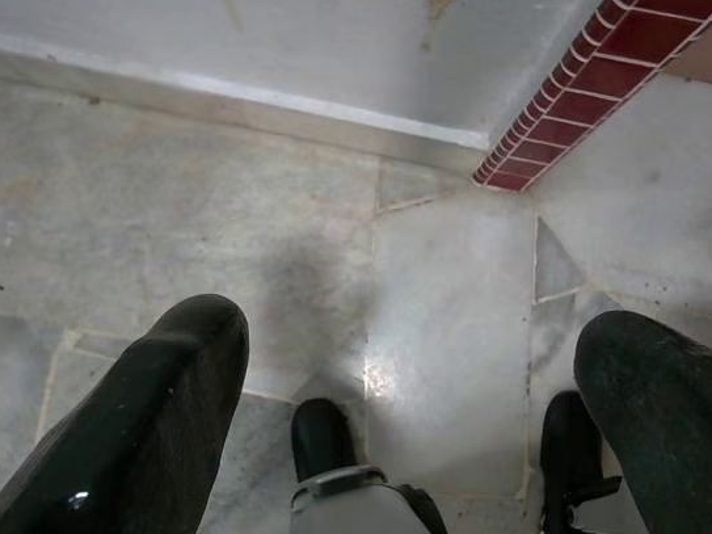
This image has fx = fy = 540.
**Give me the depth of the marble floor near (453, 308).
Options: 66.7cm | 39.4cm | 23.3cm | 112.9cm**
66.7cm

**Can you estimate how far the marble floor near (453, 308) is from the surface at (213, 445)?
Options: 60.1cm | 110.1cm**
60.1cm

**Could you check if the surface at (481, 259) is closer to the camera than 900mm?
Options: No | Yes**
Yes

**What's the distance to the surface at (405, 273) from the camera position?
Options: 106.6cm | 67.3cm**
67.3cm

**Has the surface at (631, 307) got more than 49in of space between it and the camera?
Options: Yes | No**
No

